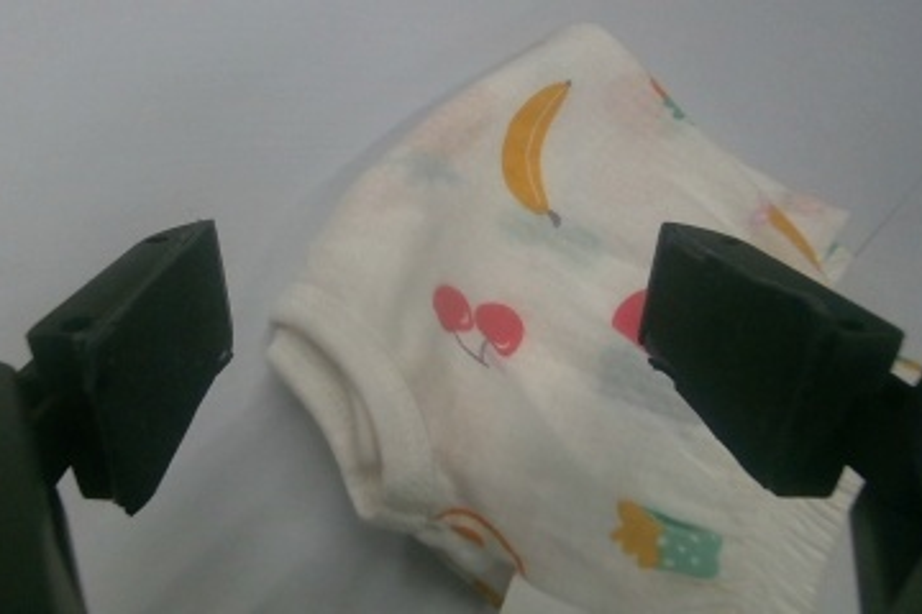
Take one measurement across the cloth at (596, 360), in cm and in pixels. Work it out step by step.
True size ≈ 14.1 cm
Opposite edges: (359, 180), (832, 540)
Apparent size = sqrt((832 - 359)^2 + (540 - 180)^2) = 594 px
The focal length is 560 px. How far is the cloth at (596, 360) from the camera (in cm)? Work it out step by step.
Depth = focal length * true size / apparent size = 560 * 14.1 / 594 = 13.3 cm
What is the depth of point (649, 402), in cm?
13.9
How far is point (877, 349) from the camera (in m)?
0.068
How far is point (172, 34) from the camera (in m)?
0.181
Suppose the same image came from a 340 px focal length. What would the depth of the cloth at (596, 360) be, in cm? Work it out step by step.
Depth = focal length * true size / apparent size = 340 * 14.1 / 594 = 8.1 cm
